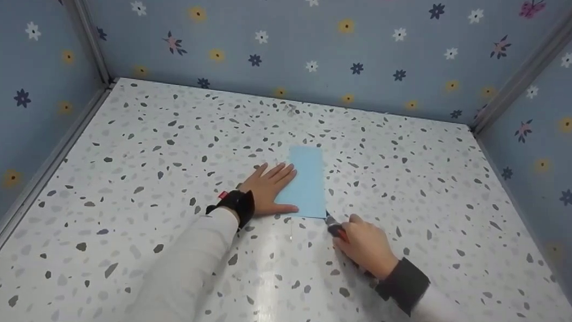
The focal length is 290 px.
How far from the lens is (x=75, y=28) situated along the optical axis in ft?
2.328

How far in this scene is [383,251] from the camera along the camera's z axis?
1.622ft

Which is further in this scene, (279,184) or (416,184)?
(416,184)

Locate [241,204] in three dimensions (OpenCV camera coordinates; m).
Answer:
(-0.080, 0.079, 0.528)

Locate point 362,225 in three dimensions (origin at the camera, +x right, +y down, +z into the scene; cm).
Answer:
(14.5, 12.1, 53.8)

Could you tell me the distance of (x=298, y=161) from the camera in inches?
28.64

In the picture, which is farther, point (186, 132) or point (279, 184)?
point (186, 132)

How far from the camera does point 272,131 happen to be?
78.5 centimetres

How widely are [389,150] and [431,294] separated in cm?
44.6

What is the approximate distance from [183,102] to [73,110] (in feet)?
0.881

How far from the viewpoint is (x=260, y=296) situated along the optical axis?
51.6cm

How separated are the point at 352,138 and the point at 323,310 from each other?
0.466 metres

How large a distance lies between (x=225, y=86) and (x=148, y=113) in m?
0.233

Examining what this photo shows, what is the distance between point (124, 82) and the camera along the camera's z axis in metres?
0.823

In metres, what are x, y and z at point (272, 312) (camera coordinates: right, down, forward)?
(-0.023, 0.263, 0.504)

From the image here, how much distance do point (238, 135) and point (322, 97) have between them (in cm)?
30.8

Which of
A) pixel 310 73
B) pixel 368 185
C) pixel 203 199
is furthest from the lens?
pixel 310 73

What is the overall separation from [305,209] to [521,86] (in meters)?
0.751

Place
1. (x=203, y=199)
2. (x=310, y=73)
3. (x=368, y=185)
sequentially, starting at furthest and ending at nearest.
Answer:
(x=310, y=73) > (x=368, y=185) > (x=203, y=199)

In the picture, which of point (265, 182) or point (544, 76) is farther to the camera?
point (544, 76)

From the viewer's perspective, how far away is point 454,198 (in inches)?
28.72

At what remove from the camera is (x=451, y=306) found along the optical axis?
43.1cm

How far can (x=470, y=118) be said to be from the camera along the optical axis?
0.951 metres
